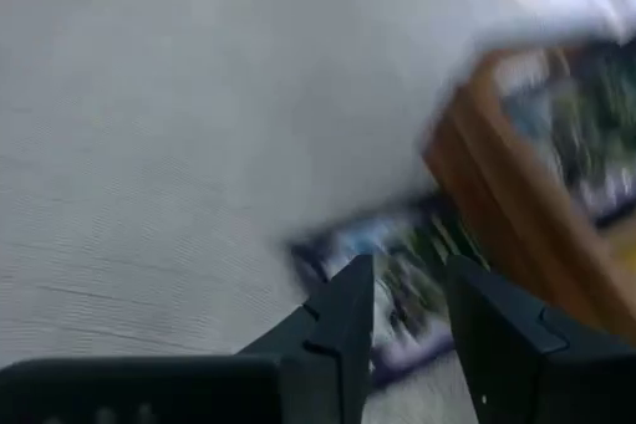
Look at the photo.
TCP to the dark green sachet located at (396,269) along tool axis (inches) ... 2
